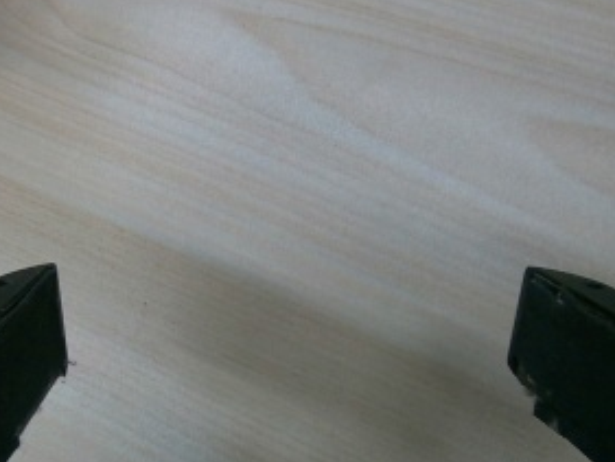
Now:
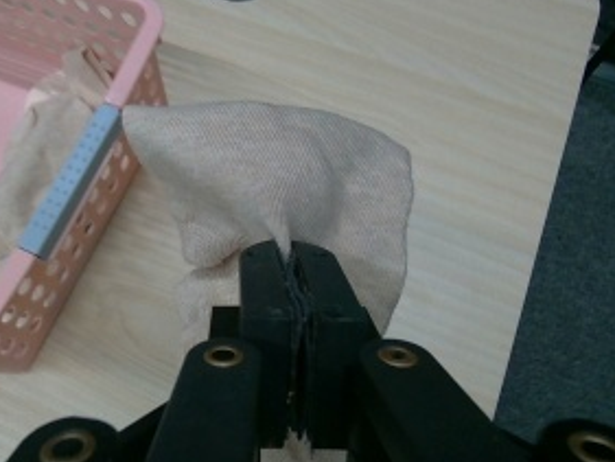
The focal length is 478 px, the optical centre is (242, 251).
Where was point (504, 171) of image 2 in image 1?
out of view
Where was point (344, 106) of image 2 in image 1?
out of view
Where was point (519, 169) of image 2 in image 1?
out of view
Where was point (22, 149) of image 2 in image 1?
out of view
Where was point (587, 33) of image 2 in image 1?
out of view
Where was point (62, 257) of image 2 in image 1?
out of view
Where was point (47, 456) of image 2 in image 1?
on the gripper
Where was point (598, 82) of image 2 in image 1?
out of view
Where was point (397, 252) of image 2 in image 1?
out of view
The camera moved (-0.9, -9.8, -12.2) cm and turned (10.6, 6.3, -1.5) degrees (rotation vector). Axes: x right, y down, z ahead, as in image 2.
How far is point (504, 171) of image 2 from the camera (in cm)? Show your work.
In image 1: out of view, so can't triangulate
Depth by eye ≈ 29.4 cm
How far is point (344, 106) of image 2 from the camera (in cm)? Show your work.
In image 1: out of view, so can't triangulate
Depth by eye ≈ 31.5 cm
